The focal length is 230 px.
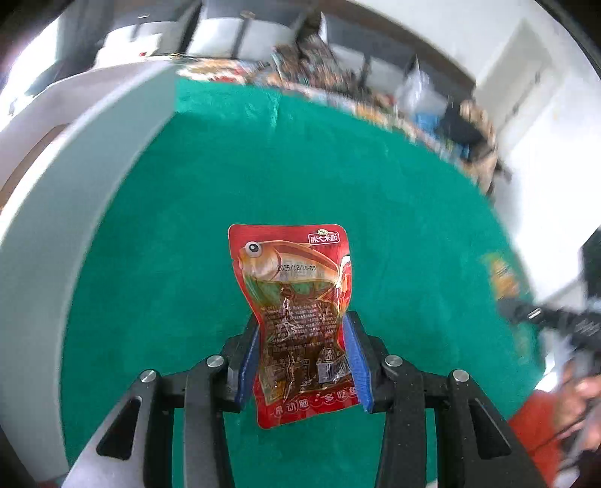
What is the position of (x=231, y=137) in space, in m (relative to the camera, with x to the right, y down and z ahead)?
(-0.106, -0.182, 0.302)

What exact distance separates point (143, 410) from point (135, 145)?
0.291m

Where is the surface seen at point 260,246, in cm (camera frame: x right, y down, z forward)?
(-2.2, -0.6, 11.9)

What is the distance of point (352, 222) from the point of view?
0.906 feet

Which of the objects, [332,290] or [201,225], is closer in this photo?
[332,290]

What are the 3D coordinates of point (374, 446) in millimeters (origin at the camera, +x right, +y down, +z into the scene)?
(62, 163, 146)

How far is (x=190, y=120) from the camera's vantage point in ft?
0.988

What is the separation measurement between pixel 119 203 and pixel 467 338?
45.4cm

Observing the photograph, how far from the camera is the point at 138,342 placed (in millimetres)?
137

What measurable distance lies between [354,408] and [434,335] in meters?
0.132

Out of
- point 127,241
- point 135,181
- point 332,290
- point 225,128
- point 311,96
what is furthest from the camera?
point 311,96

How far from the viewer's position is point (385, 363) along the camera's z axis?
2.98 inches

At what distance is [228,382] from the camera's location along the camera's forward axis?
0.226 ft

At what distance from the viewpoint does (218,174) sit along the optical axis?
25.2cm

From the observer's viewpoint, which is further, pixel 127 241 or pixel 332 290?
pixel 127 241

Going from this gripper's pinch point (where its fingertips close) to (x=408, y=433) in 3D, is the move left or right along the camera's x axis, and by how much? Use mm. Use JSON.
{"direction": "right", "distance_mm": 29}

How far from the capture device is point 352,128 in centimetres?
44.9

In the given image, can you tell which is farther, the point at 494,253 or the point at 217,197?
the point at 494,253

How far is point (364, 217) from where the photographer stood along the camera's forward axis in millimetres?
290

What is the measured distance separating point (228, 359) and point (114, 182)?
238mm

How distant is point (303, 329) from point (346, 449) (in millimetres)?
126

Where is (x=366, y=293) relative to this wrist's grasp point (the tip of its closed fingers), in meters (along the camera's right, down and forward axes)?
(0.064, 0.001, 0.097)

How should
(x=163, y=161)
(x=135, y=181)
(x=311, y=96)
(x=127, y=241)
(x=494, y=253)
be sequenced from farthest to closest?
(x=311, y=96) > (x=494, y=253) > (x=163, y=161) > (x=135, y=181) > (x=127, y=241)

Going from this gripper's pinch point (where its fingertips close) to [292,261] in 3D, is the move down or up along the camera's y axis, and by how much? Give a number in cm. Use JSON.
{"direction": "up", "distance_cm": 3.3}

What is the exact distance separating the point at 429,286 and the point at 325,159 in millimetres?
241

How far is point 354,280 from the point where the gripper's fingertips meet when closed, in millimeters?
114

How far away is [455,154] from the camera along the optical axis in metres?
0.980
